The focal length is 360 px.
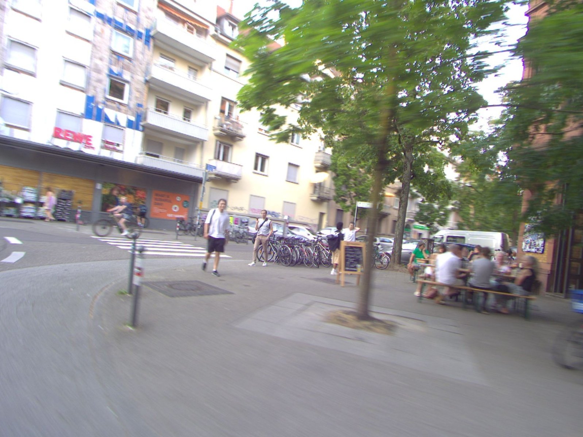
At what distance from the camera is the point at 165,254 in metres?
12.1

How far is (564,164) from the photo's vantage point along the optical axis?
21.6 feet

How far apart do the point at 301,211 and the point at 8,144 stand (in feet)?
75.4

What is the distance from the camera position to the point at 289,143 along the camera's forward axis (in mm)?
6727

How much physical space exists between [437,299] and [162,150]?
2213cm

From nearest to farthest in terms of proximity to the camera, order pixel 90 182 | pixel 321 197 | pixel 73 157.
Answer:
pixel 73 157 → pixel 90 182 → pixel 321 197

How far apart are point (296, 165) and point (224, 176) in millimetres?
9074

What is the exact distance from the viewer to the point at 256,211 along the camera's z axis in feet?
99.3

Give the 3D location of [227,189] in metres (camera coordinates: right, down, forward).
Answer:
(-5.04, -2.13, 27.92)

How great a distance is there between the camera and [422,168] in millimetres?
18515

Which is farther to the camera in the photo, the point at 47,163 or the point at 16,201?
the point at 47,163

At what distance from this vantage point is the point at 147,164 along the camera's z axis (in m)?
22.2

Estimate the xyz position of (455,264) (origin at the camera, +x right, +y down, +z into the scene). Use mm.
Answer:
(3418, 935, 7592)

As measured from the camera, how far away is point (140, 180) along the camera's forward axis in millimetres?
22823

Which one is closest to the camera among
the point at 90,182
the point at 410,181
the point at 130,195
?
the point at 410,181

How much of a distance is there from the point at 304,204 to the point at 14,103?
23.1 meters

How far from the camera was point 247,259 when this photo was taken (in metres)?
14.2

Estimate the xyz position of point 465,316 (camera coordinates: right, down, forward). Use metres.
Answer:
(3.36, 1.83, 7.02)

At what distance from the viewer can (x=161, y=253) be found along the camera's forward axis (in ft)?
40.3

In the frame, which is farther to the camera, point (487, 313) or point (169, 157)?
point (169, 157)

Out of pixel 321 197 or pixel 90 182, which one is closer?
pixel 90 182

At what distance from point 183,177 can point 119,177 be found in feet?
12.4

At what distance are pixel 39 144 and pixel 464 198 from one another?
3479cm
